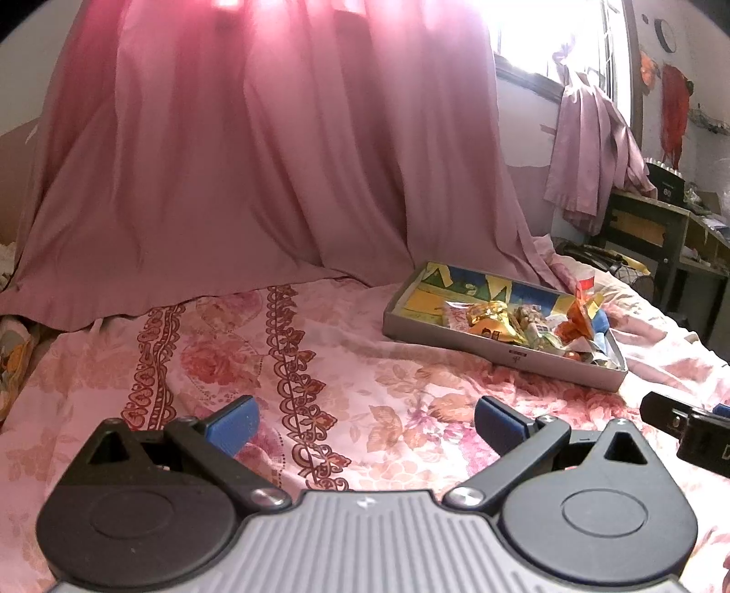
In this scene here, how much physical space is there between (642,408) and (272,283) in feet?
1.783

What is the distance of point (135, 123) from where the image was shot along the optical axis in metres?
0.396

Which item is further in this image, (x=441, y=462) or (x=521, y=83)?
(x=521, y=83)

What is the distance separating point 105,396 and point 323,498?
341mm

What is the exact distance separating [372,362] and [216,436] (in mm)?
311

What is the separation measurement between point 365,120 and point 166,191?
0.416m

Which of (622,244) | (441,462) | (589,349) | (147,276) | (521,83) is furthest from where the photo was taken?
(622,244)

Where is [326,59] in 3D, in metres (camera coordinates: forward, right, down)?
(0.519, -0.081, -0.507)

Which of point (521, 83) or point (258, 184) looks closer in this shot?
point (258, 184)

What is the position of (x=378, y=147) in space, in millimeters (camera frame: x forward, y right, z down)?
(646, 21, -357)

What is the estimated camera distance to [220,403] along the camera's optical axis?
1.005 feet

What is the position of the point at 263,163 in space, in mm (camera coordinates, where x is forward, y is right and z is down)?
(563, -195, -288)

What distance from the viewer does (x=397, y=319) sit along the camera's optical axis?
45.0 centimetres

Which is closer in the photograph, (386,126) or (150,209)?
(150,209)

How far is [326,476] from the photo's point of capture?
0.807ft

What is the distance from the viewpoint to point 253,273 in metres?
0.578

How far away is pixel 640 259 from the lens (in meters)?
0.788

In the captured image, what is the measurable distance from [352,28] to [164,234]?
570 millimetres

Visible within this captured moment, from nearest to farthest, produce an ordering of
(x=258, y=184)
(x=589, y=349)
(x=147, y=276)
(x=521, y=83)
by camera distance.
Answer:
(x=589, y=349) < (x=147, y=276) < (x=258, y=184) < (x=521, y=83)

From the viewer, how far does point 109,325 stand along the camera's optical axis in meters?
0.378

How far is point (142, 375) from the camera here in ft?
1.042

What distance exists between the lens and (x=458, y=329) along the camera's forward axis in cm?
45.4

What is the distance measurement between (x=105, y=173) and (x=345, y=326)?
47.3cm
